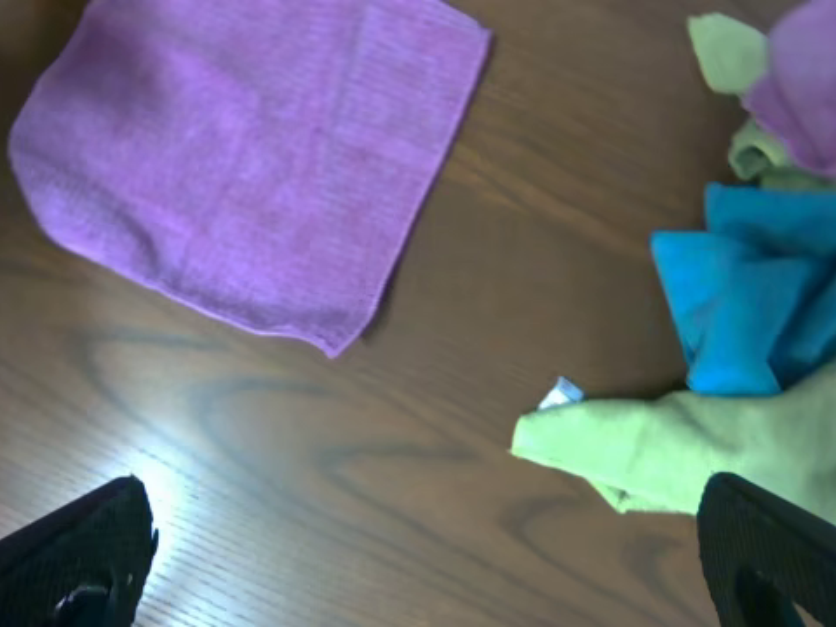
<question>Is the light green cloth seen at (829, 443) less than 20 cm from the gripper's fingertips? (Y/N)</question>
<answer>N</answer>
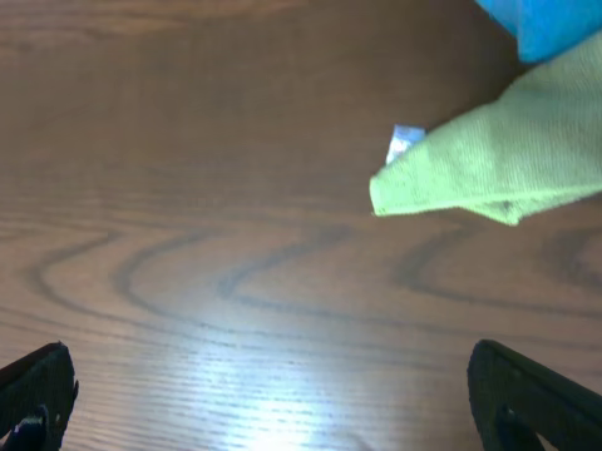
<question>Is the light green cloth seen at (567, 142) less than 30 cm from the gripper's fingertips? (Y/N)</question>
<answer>Y</answer>
